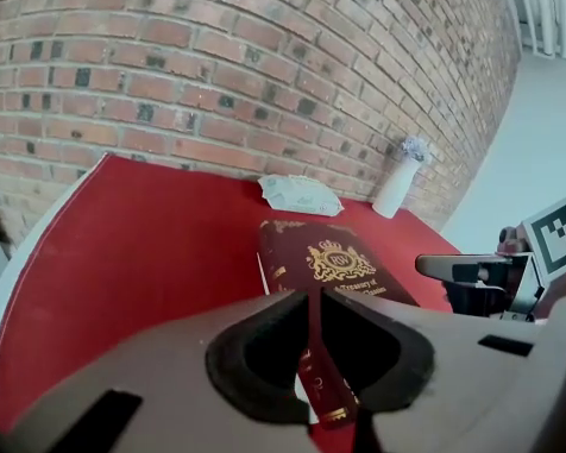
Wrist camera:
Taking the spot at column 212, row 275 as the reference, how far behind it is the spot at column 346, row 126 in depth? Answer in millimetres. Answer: 229 millimeters
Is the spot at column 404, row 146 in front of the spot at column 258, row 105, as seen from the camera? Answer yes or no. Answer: no
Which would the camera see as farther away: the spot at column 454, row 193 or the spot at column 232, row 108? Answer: the spot at column 454, row 193
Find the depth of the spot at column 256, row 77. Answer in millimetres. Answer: 319 millimeters
